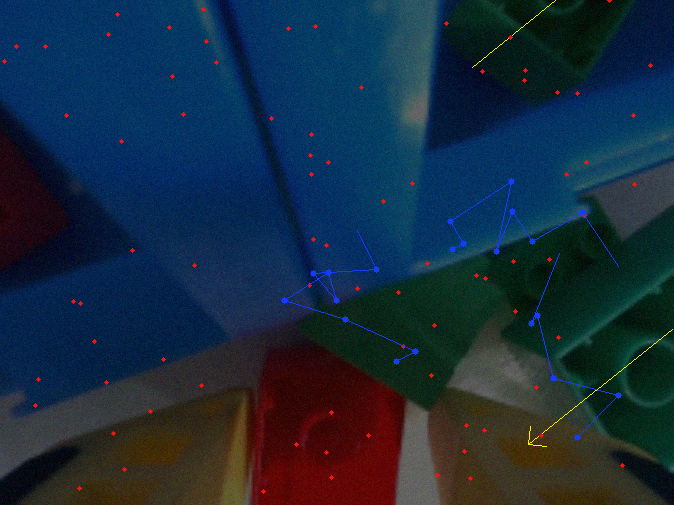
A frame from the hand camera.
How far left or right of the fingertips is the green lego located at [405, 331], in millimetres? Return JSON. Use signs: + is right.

{"right_mm": 12}

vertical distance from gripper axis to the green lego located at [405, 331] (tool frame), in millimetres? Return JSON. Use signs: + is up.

{"up_mm": 20}

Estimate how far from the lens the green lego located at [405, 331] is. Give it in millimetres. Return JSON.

{"value_mm": 80}

